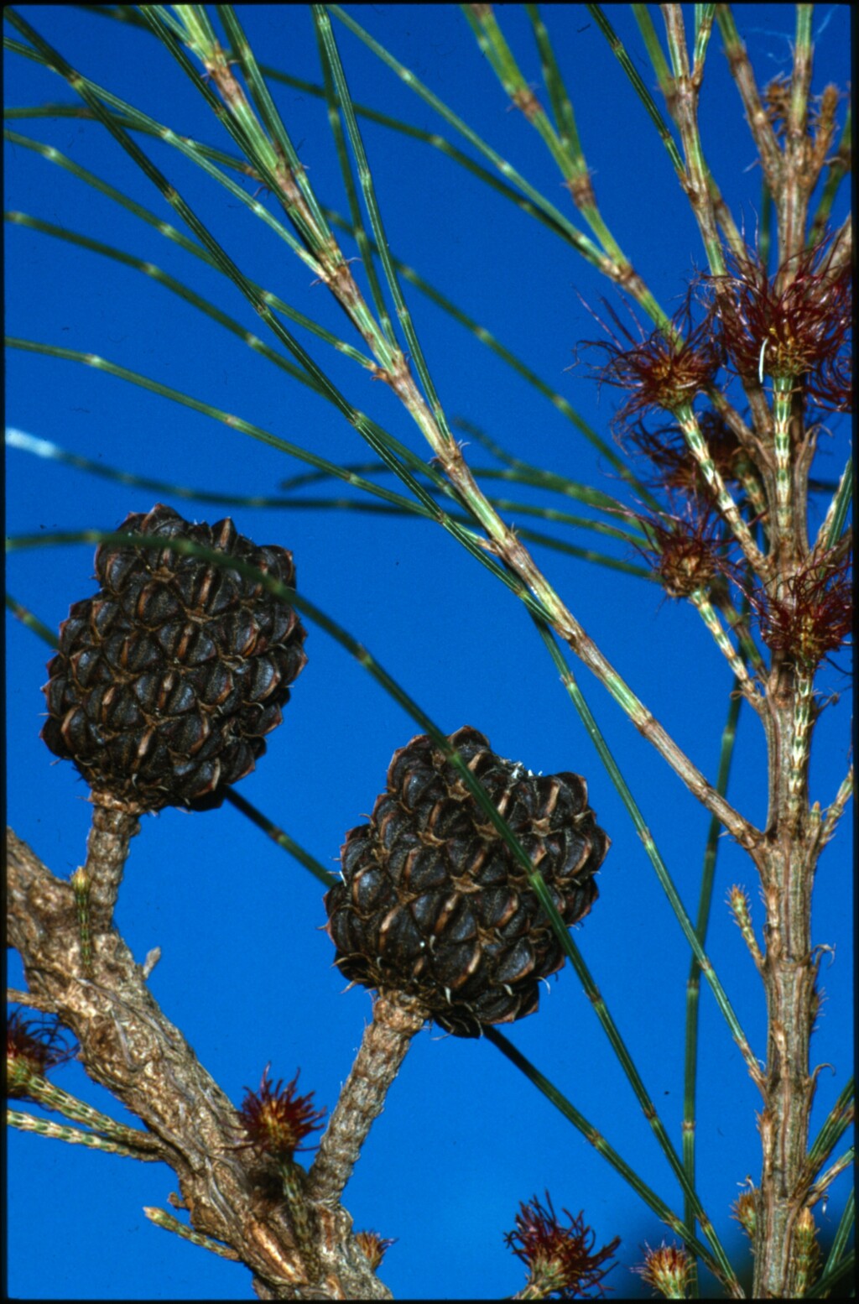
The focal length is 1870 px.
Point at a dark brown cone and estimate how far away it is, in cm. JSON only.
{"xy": [172, 668], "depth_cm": 15.2}
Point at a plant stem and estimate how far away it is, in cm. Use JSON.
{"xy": [785, 1009], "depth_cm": 14.9}
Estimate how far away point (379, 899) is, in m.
0.143
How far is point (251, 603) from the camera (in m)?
0.155
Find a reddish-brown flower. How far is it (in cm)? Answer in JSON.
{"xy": [785, 315], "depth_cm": 15.1}
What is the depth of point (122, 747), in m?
0.151
